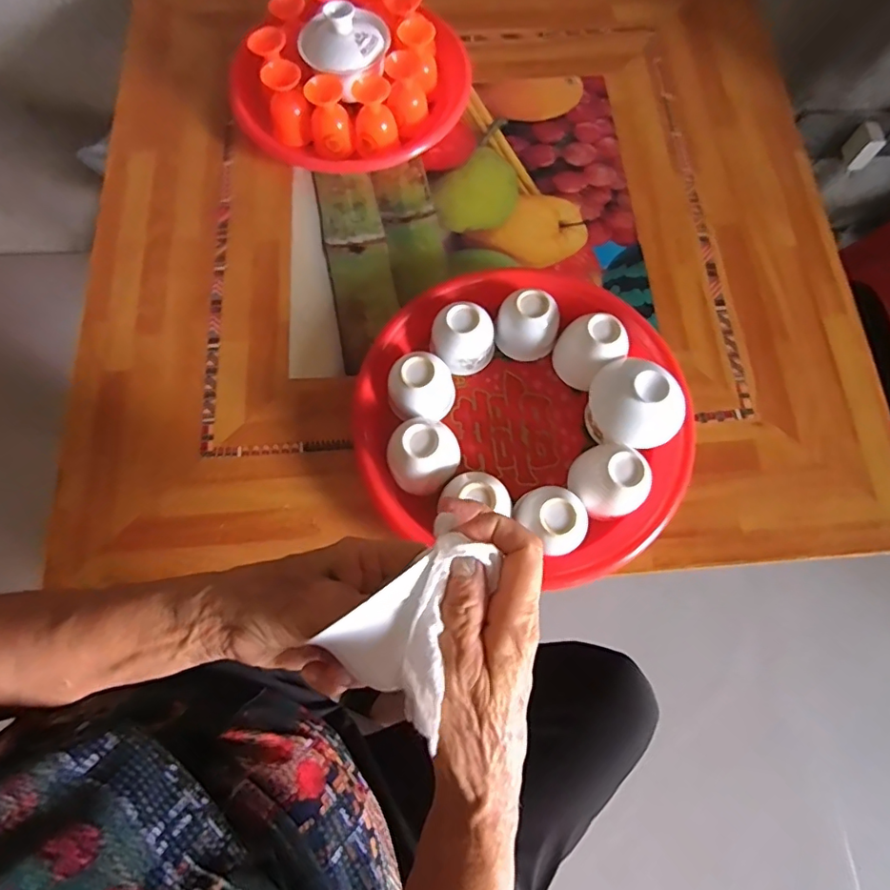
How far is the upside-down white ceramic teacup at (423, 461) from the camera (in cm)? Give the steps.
Edge pixels: (422, 418), (422, 495)
Actual span ~ 5.8 cm
Span in the image = 495 - 418 = 77 px
Focal length ~ 540 px
Depth = focal length * actual span / span in the image = 540 * 5.8 / 77 = 40.7 cm
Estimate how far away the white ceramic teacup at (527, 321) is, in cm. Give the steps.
Edge pixels: (527, 289), (527, 362)
Actual span ~ 6.0 cm
Span in the image = 362 - 289 = 73 px
Depth = focal length * actual span / span in the image = 540 * 6.0 / 73 = 44.4 cm
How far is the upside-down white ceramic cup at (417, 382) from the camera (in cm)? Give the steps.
Edge pixels: (422, 351), (422, 418)
Actual span ~ 5.3 cm
Span in the image = 418 - 351 = 67 px
Depth = focal length * actual span / span in the image = 540 * 5.3 / 67 = 42.7 cm
